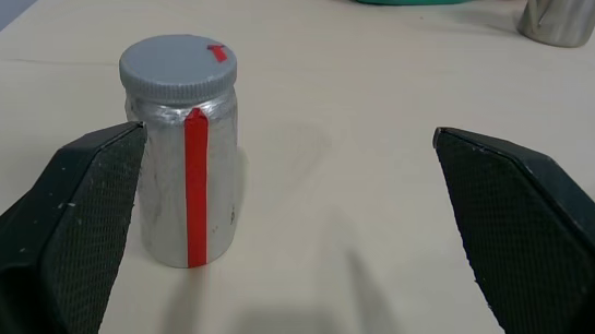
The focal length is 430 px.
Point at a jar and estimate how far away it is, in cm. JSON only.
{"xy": [183, 167], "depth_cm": 18.7}
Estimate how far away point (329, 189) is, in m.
0.277
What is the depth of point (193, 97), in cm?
17.5
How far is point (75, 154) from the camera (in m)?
0.076
